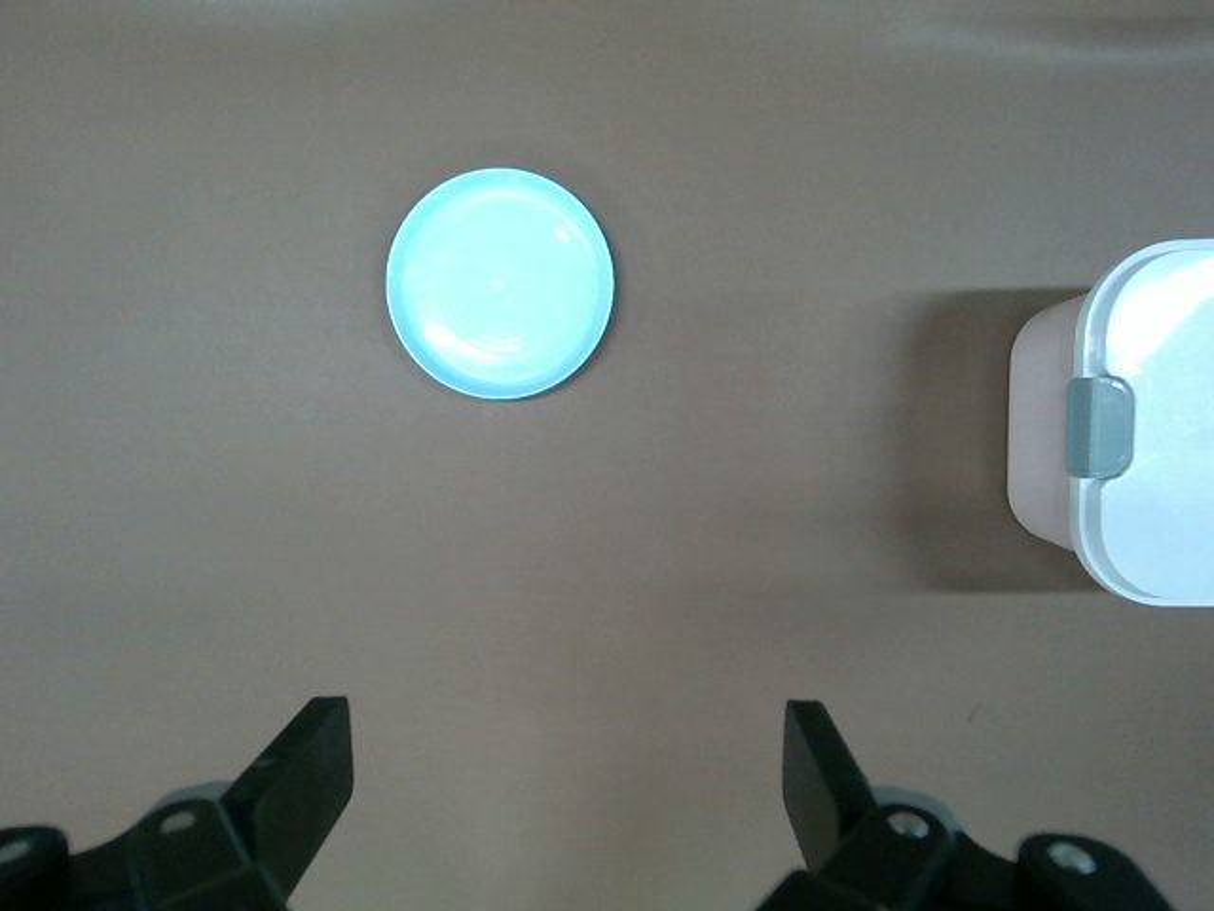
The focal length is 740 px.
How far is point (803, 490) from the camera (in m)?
0.627
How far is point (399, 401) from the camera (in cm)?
62.1
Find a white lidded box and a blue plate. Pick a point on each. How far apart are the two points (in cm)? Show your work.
White lidded box: at (1135, 446), depth ~ 46.6 cm
Blue plate: at (499, 283), depth ~ 60.9 cm
Difference in the image plane ~ 45.0 cm
Depth difference = 60.9 - 46.6 = 14.3 cm
Total distance = sqrt(difference in the image plane**2 + depth difference**2) = sqrt(45.0**2 + 14.3**2) = 47.2 cm
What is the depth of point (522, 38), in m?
0.601
